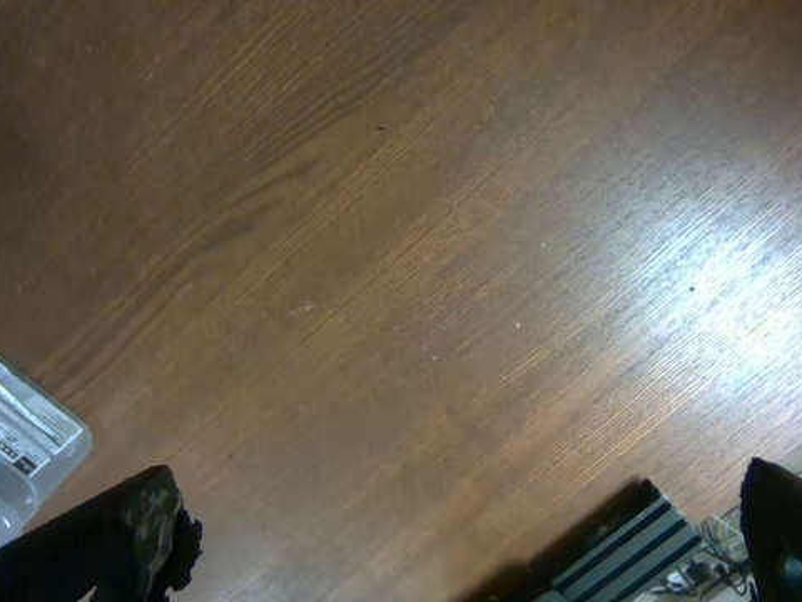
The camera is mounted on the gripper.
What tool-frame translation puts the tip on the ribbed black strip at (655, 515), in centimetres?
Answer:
Should be 15.4 centimetres right, 23.5 centimetres down and 22.1 centimetres forward.
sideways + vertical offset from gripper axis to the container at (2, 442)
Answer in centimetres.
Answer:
The in-plane displacement from the gripper axis to the container at (2, 442) amounts to 24.0 centimetres left and 12.1 centimetres down.
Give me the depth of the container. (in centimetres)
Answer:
About 29.2 centimetres.
